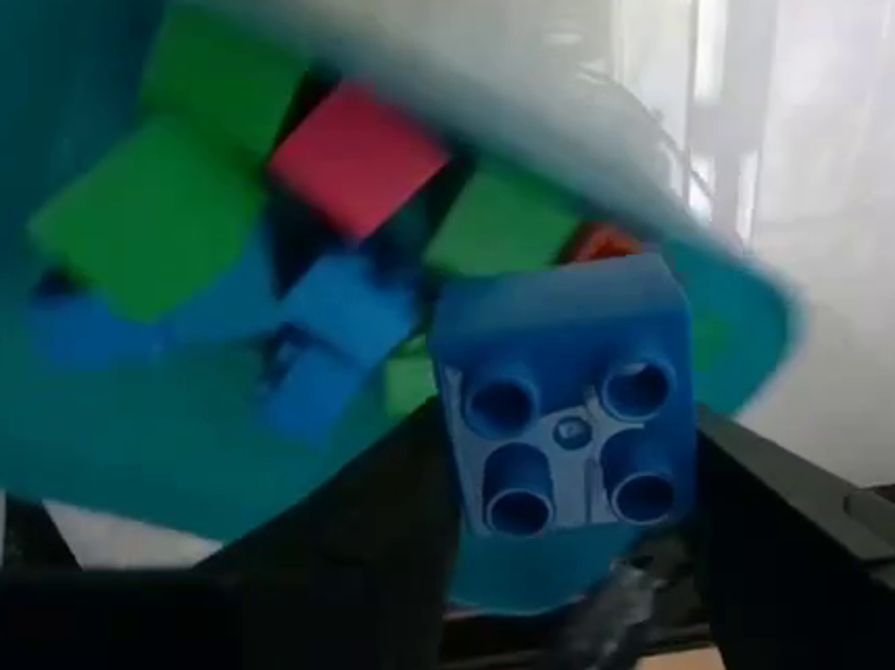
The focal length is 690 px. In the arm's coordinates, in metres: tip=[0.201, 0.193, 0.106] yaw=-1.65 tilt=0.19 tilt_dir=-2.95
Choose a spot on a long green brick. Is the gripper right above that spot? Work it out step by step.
Long green brick: pixel (505, 230)
Spot straight below the gripper: (578, 432)
Gap right in the picture ≈ -0.008 m
Gap up in the picture ≈ 0.000 m
Picture right, in the arm's axes = (cos(yaw), sin(yaw)) = (cos(-1.65), sin(-1.65)) = (-0.079, -0.997)
Picture up, in the arm's axes = (-sin(yaw), cos(yaw)) = (0.997, -0.079)
Move = gap right × picture right + gap up × picture up = -0.008 × (-0.079, -0.997) + 0.000 × (0.997, -0.079) = (0.001, 0.008) m
New position = tip + move = (0.201, 0.193) + (0.001, 0.008) = (0.202, 0.201) m
Length of the move = √(0.001² + 0.008²) = 0.008 m
Lined up (within 0.02 m)? 0.008 < 0.02, so yes
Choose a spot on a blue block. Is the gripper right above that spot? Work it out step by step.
Blue block: pixel (562, 341)
Spot straight below the gripper: (578, 432)
Gap right in the picture ≈ -0.005 m
Gap up in the picture ≈ 0.028 m
Picture right, in the arm's axes = (cos(yaw), sin(yaw)) = (cos(-1.65), sin(-1.65)) = (-0.079, -0.997)
Picture up, in the arm's axes = (-sin(yaw), cos(yaw)) = (0.997, -0.079)
Move = gap right × picture right + gap up × picture up = -0.005 × (-0.079, -0.997) + 0.028 × (0.997, -0.079) = (0.028, 0.003) m
New position = tip + move = (0.201, 0.193) + (0.028, 0.003) = (0.229, 0.196) m
Length of the move = √(0.028² + 0.003²) = 0.028 m
Lined up (within 0.02 m)? 0.028 ≥ 0.02, so no
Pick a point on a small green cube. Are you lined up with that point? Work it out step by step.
Small green cube: pixel (144, 228)
Spot straight below the gripper: (578, 432)
Gap right in the picture ≈ -0.083 m
Gap up in the picture ≈ 0.015 m
Picture right, in the arm's axes = (cos(yaw), sin(yaw)) = (cos(-1.65), sin(-1.65)) = (-0.079, -0.997)
Picture up, in the arm's axes = (-sin(yaw), cos(yaw)) = (0.997, -0.079)
Move = gap right × picture right + gap up × picture up = -0.083 × (-0.079, -0.997) + 0.015 × (0.997, -0.079) = (0.022, 0.082) m
New position = tip + move = (0.201, 0.193) + (0.022, 0.082) = (0.223, 0.275) m
Length of the move = √(0.022² + 0.082²) = 0.085 m
Lined up (within 0.02 m)? 0.085 ≥ 0.02, so no
